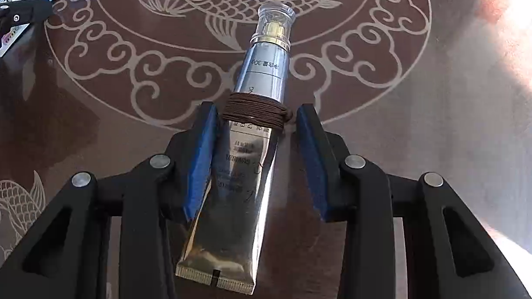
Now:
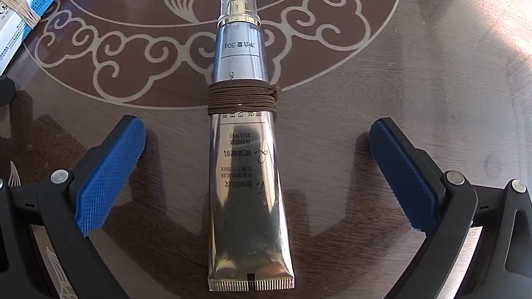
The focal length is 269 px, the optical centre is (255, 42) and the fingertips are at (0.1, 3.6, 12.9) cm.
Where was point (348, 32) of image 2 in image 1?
[382, 70]
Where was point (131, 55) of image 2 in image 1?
[172, 77]
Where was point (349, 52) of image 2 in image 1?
[382, 89]
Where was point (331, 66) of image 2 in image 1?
[366, 103]
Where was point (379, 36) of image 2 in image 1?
[409, 75]
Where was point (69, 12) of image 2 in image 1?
[103, 24]
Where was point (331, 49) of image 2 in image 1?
[366, 86]
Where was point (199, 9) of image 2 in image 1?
[242, 37]
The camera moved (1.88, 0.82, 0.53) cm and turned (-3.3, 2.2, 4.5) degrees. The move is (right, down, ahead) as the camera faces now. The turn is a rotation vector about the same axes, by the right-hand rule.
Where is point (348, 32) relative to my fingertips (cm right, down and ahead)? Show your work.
In image 1: (382, 70)
Lens distortion: too large to triangulate
Estimated depth ≈ 15.0 cm
Right of the camera ≈ 5.4 cm
Down from the camera ≈ -0.6 cm
From the fingertips = (right, down, depth) − fingertips = (5.4, -0.6, 15.0) − (0.1, 3.6, 12.9) = (5.3, -4.2, 2.1) cm
Between the fingers? no
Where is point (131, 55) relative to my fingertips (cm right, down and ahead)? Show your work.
In image 1: (172, 77)
Lens distortion: too large to triangulate
Estimated depth ≈ 13.9 cm
Right of the camera ≈ -7.0 cm
Down from the camera ≈ 0.7 cm
From the fingertips = (right, down, depth) − fingertips = (-7.0, 0.7, 13.9) − (0.1, 3.6, 12.9) = (-7.1, -2.9, 1.0) cm
Between the fingers? no
